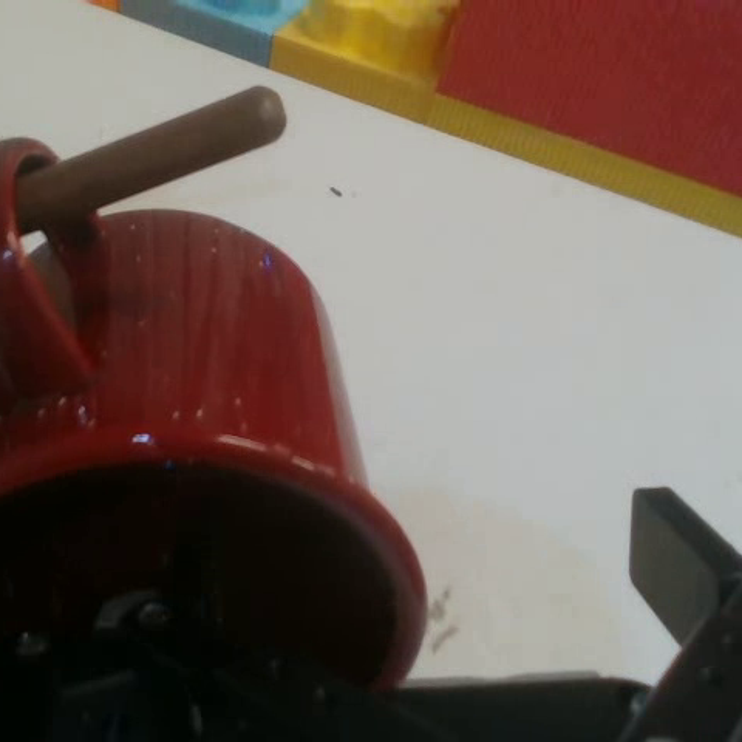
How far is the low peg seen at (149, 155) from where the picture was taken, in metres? 0.158 m
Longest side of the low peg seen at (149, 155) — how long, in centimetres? 4.8 cm
